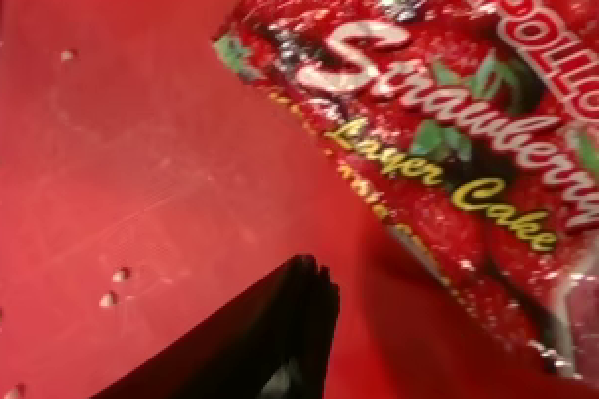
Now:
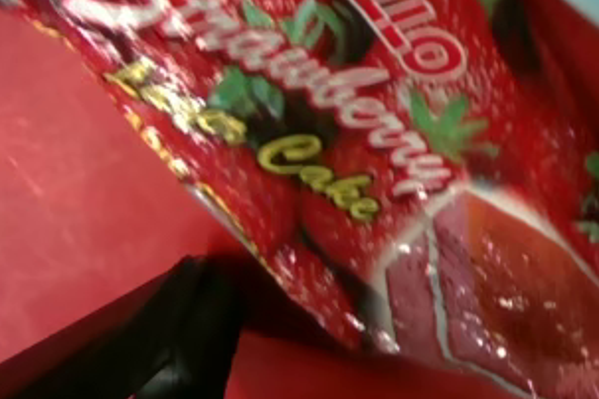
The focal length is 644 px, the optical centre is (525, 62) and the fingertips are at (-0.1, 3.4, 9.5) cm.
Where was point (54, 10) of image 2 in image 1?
[287, 82]
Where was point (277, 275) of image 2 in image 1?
[467, 305]
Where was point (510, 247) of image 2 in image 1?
out of view
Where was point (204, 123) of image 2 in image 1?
[407, 170]
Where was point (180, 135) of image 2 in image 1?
[386, 181]
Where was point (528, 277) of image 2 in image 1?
out of view
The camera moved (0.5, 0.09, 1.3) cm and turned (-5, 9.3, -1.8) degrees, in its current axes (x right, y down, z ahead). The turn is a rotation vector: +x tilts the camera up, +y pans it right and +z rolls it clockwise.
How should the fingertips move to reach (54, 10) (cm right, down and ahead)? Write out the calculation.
In image 1: (287, 82)
Lens distortion: small
Without the rotation = (287, 82) rotated by (5, -9.3, 1.8) degrees = (159, 15)
Disparity in x = 159 - 54 = 105 px
Pixels from centre = 159 - 525 = -366 px
Depth = (focal length * move right - pixels from centre * move ahead) / disparity = (644 * 0.5 - (-366) * 1.3) / 105 = (322 - (-475.8)) / 105 = 797.8 / 105 = 7.6 cm
Right of the camera = (x - centre x) * depth / focal length = (54 - 525) * 7.6 / 644 = -5.6 cm
Down from the camera = (y - centre y) * depth / focal length = (10 - 62) * 7.6 / 644 = -0.6 cm
Offset = (right, down, depth) - fingertips = (-5.6, -0.6, 7.6) - (-0.1, 3.4, 9.5) = (-5.5, -4.0, -1.9) cm
Would the fingertips close on that exact spot? no
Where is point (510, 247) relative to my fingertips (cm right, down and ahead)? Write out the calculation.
In image 1: out of view, so can't triangulate
Estimated depth ≈ 9.7 cm
Right of the camera = (x - centre x) * depth / focal length = (510 - 525) * 9.7 / 644 = -0.2 cm
Down from the camera = (y - centre y) * depth / focal length = (247 - 62) * 9.7 / 644 = 2.8 cm
Offset = (right, down, depth) - fingertips = (-0.2, 2.8, 9.7) - (-0.1, 3.4, 9.5) = (-0.1, -0.6, 0.2) cm
Would the fingertips close on that exact spot? yes
